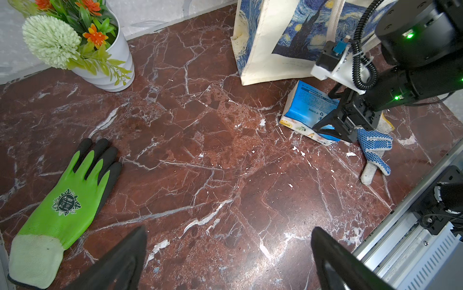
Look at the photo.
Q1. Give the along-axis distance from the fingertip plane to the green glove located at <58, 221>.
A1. Roughly 13.8 cm.

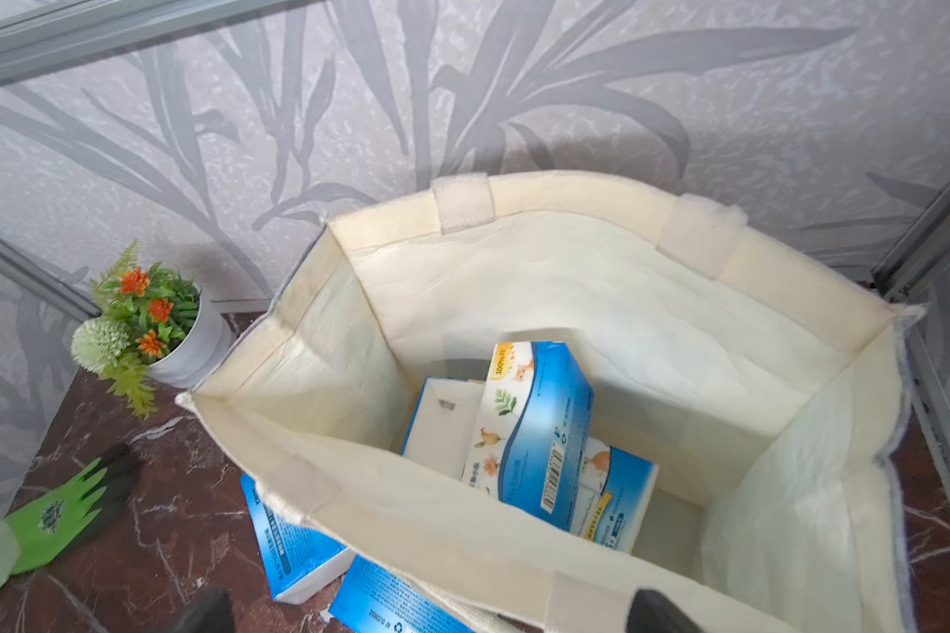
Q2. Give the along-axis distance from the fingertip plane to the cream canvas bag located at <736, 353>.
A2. Roughly 18.3 cm.

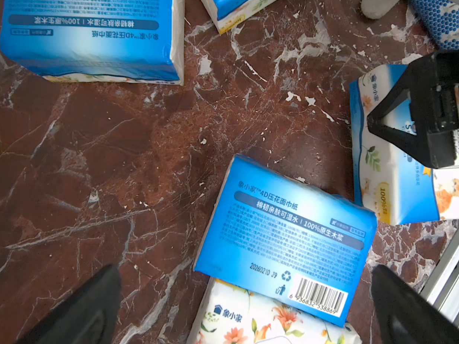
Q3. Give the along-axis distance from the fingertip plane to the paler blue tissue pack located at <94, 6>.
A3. Roughly 15.8 cm.

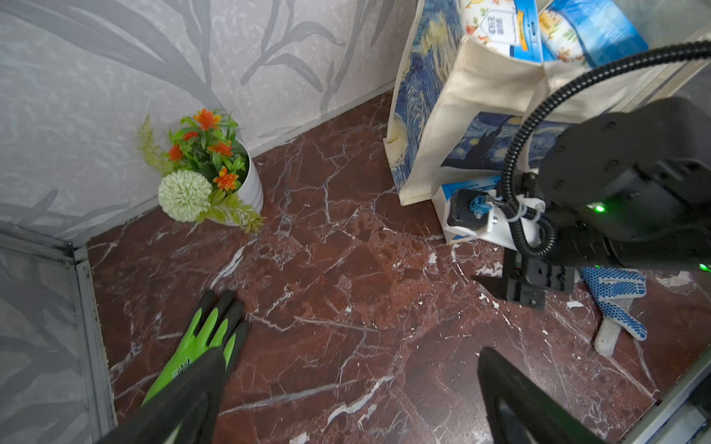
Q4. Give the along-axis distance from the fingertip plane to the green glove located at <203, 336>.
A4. Roughly 20.8 cm.

